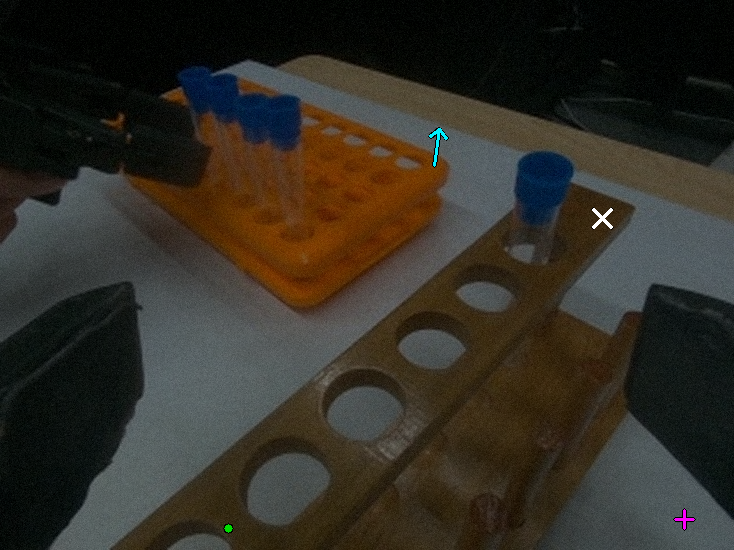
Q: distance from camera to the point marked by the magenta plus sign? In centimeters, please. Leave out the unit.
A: 19.6
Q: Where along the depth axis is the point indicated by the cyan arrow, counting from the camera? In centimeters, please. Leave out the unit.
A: 43.1
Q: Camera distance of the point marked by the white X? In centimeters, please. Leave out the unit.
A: 19.4
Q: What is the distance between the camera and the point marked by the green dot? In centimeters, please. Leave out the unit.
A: 11.4
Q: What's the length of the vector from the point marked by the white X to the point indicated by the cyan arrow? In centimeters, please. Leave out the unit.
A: 26.0
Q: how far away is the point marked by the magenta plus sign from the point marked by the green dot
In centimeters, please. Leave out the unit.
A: 17.6
